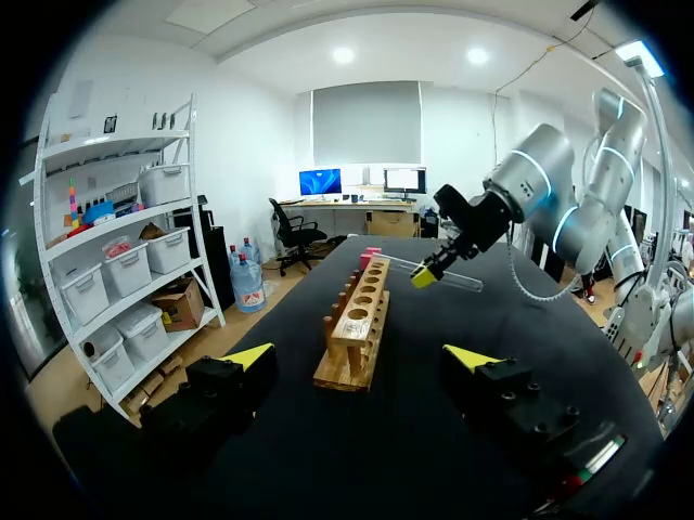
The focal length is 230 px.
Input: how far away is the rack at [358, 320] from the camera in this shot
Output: 240mm
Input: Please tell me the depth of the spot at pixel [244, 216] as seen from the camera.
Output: 2349mm
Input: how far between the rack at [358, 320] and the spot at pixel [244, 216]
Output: 2550mm
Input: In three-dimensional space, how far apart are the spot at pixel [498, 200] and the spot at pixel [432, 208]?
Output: 2680mm
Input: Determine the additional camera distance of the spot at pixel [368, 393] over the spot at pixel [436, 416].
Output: 41mm
